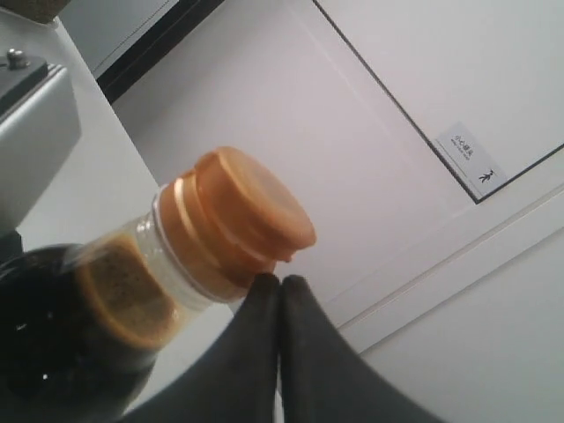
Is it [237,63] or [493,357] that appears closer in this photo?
[493,357]

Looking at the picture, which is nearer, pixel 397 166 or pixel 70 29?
pixel 397 166

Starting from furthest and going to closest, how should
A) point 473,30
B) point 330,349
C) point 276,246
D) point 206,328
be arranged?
point 473,30, point 206,328, point 276,246, point 330,349

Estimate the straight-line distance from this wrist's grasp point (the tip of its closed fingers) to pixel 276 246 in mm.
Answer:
17

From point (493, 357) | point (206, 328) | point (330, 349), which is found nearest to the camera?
point (330, 349)

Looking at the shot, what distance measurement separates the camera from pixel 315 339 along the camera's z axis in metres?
0.084

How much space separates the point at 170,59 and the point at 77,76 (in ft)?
1.848

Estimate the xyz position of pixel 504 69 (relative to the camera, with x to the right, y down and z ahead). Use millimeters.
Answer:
(460, -255, 901)

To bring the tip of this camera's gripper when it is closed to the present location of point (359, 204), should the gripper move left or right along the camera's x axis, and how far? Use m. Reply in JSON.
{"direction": "right", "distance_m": 0.176}

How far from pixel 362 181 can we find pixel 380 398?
0.929m

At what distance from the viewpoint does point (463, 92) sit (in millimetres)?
923

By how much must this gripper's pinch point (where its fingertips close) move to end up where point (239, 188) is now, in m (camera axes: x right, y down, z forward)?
(-0.011, -0.033, 0.000)

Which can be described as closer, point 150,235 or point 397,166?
point 150,235

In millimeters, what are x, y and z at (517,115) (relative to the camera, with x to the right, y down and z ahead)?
(479, -156, 887)

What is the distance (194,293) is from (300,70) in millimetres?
976

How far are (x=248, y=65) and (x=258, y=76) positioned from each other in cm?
4.2

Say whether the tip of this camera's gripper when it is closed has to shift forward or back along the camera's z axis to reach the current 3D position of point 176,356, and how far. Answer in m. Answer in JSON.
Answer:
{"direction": "forward", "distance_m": 0.317}

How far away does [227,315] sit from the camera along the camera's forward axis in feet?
1.876

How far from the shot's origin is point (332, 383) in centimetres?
6.9

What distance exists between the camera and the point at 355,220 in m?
0.974

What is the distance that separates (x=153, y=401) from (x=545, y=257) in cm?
95.8

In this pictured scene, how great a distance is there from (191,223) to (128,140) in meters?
0.564

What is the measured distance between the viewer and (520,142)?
2.893 ft

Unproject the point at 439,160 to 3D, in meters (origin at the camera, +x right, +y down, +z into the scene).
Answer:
(0.337, -0.069, 0.929)

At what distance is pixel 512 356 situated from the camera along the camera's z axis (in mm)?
853

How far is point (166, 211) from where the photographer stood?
0.428 ft

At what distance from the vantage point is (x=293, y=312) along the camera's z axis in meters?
0.094
